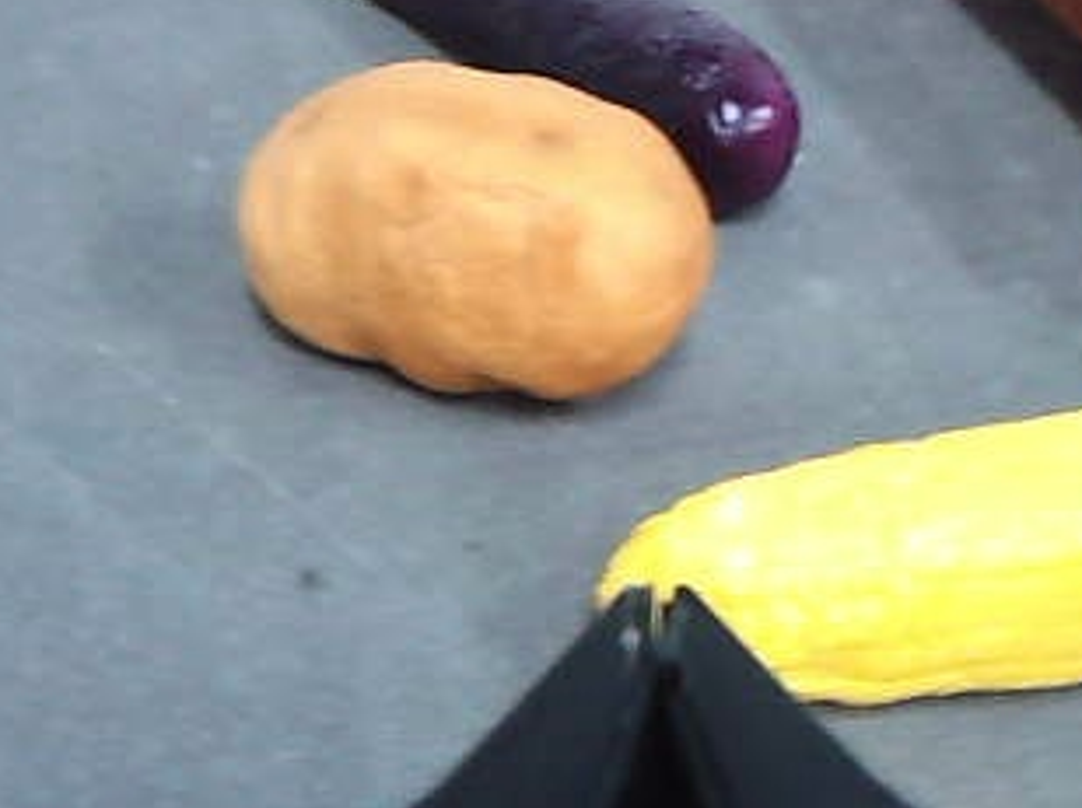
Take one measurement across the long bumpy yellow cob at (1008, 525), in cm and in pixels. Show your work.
Real size ≈ 4.2 cm
Edge pixels: (996, 424), (1028, 691)
Size in pixels = √((1028 - 996)² + (691 - 424)²) = 269 px
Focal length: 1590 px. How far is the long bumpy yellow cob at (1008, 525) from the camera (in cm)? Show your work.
Depth = focal length × real size / size in pixels = 1590 × 4.2 / 269 = 24.8 cm
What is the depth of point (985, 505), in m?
0.24
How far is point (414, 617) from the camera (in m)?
0.27
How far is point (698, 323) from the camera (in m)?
0.34
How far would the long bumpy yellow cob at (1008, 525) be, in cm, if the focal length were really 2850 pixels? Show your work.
Depth = focal length × real size / size in pixels = 2850 × 4.2 / 269 = 44.5 cm
